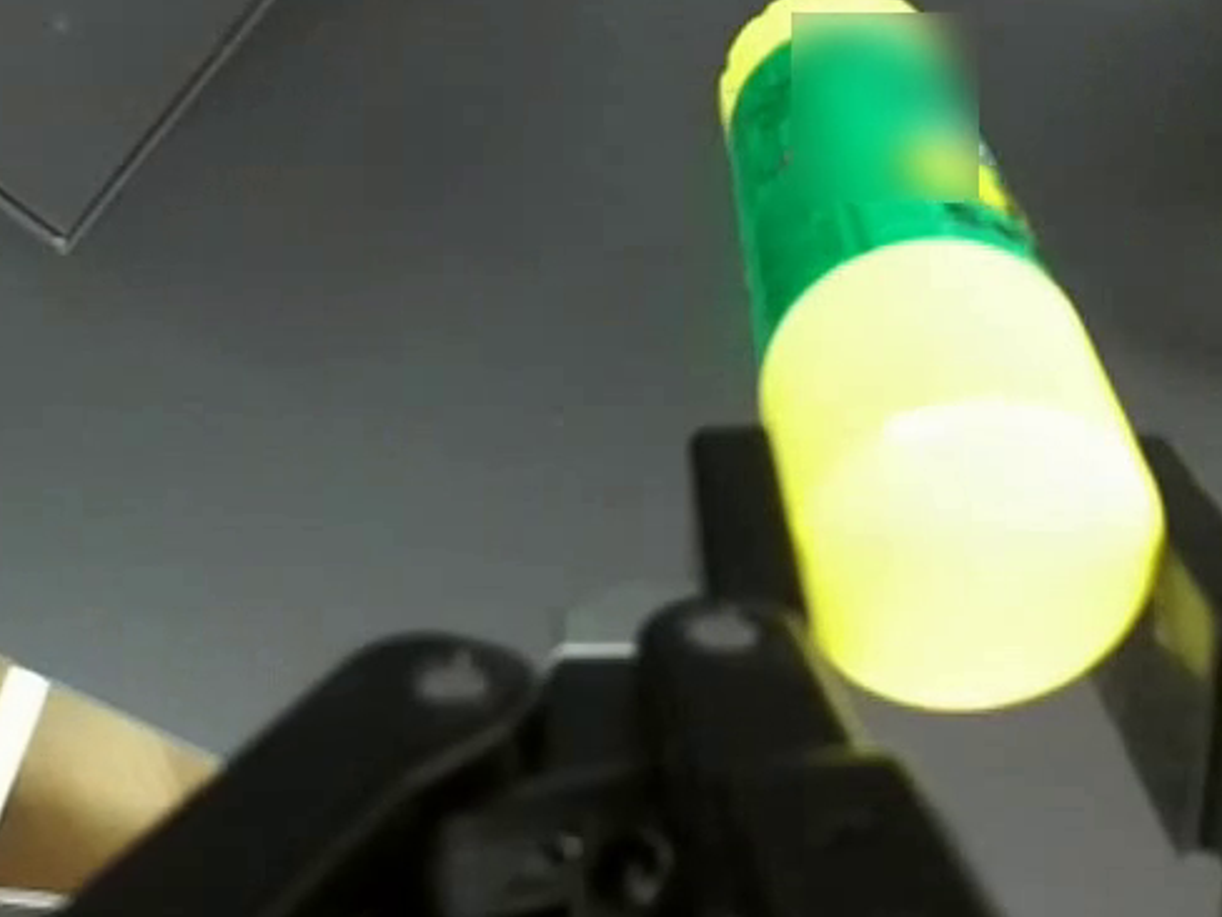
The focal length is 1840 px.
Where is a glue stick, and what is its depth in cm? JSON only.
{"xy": [880, 159], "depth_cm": 18.6}
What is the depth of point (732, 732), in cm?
11.5
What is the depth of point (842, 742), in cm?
11.4
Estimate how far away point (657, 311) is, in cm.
40.4
